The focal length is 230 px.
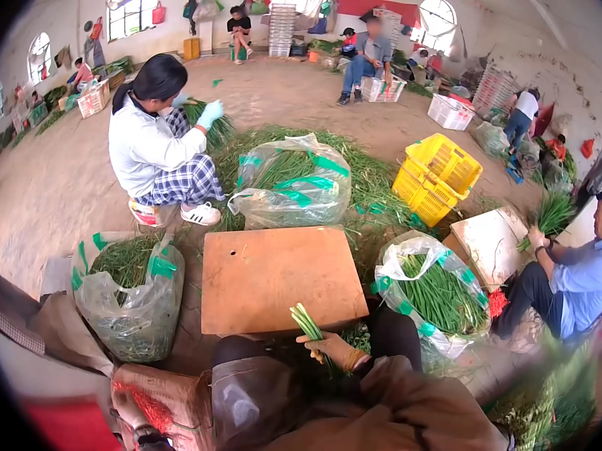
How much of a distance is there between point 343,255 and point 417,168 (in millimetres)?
814

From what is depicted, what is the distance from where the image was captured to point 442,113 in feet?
8.477

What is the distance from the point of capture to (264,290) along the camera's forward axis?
71.3 centimetres

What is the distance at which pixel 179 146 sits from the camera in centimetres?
78.5

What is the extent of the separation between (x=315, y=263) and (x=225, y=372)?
46.9 cm

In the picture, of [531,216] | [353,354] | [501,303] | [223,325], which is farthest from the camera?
[531,216]

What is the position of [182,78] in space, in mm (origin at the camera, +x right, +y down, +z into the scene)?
(-450, -528, 638)

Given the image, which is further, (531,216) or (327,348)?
(531,216)

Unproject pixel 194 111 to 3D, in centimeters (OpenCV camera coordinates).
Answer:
(-59.6, -61.1, 105.9)

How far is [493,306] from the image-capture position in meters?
0.743

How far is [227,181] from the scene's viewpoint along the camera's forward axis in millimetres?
1352

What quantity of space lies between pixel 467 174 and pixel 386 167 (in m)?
0.720

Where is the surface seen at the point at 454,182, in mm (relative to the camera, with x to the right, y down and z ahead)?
(1308, -359, 1638)

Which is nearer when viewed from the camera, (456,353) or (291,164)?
(456,353)

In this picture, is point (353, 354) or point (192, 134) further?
point (192, 134)

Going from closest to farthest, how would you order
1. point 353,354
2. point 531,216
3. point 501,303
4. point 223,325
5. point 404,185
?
point 353,354 < point 223,325 < point 501,303 < point 404,185 < point 531,216

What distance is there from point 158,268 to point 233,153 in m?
0.983

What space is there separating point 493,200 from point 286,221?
2.192 meters

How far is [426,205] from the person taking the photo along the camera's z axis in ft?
4.171

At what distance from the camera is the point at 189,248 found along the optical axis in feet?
3.563

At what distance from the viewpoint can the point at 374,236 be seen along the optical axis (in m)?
1.267

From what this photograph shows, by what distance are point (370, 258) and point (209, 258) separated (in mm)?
782

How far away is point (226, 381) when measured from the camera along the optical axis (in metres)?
0.388
